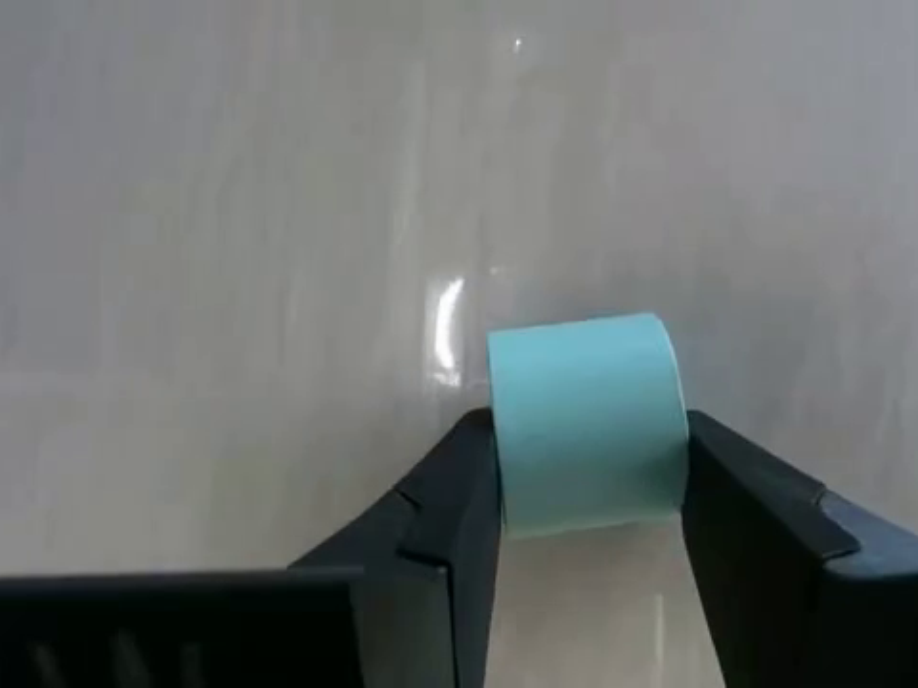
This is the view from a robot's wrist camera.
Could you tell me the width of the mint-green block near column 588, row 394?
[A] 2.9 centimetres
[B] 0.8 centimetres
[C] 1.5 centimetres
A
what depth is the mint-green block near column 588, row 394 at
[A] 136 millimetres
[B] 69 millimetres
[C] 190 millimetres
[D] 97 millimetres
D
